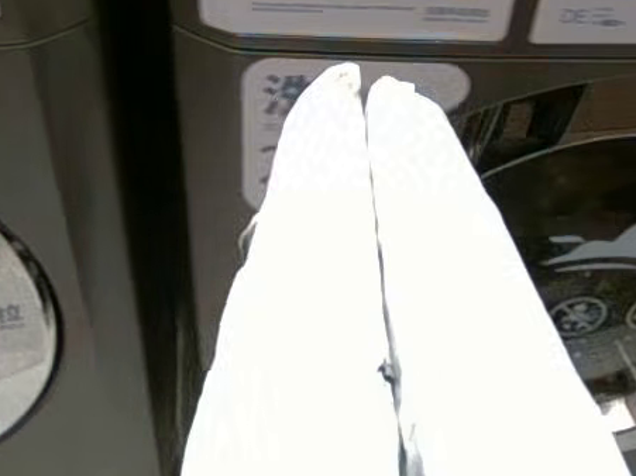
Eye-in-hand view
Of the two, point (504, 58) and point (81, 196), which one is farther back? Point (81, 196).
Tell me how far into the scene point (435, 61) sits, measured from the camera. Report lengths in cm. 59.4 cm.
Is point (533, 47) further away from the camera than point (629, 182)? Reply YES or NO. NO.
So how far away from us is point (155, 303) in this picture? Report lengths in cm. 87.5 cm.
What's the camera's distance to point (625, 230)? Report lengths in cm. 76.4 cm.
